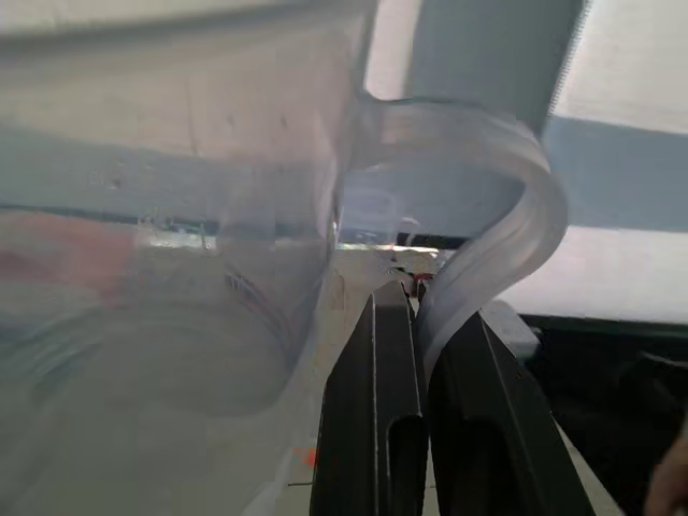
### depth of the spot at pixel (378, 307)
Roughly is fine.
Approximately 3 inches

### What's the distance to the spot at pixel (411, 328) from the camera position? Roughly is fine.
Approximately 3 inches

### What is the distance between the camera and the spot at pixel (470, 339)? Roughly is fine.
Approximately 3 inches

### I want to know how far the spot at pixel (369, 300) is from the camera. Roughly is fine.
Approximately 3 inches

